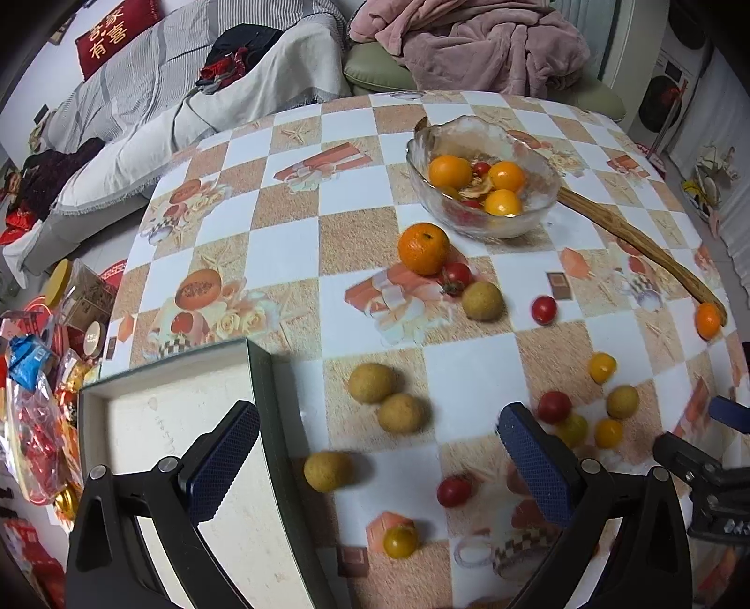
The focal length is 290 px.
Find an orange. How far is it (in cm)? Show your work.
Pixel: (423, 244)
Edges: (400, 236), (446, 259)
Size in pixels = √((446 − 400)² + (259 − 236)²) = 51 px
True size ≈ 3.4 cm
Distance = focal length × true size ÷ size in pixels = 290 × 3.4 ÷ 51 = 19.3 cm
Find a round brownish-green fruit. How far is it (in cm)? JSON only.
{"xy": [329, 470], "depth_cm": 13.8}
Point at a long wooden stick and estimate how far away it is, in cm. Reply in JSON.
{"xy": [571, 199], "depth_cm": 22.0}
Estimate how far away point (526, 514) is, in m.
0.14
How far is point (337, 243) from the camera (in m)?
0.22
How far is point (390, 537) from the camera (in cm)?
12.5
